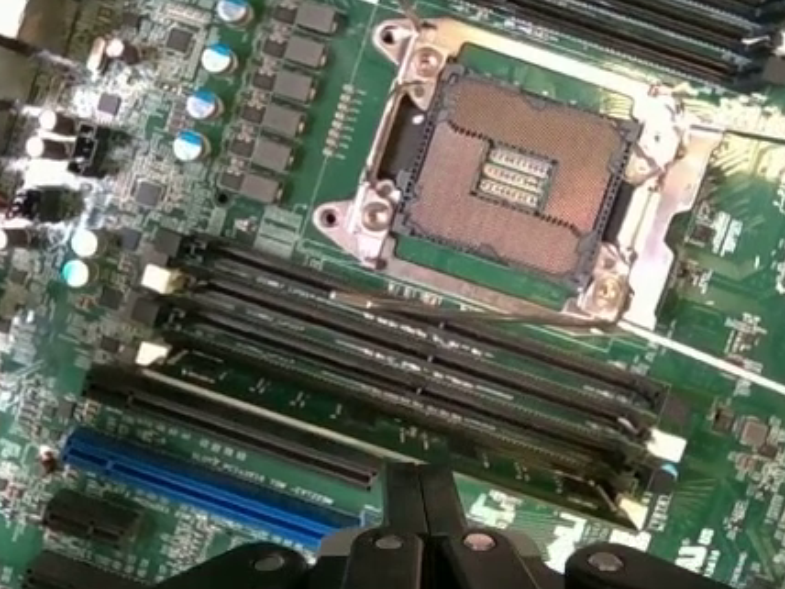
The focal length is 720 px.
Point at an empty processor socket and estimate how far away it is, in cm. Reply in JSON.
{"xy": [514, 173], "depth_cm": 21.3}
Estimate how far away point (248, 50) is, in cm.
21.4
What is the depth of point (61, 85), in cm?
21.7
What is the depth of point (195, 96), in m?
0.206
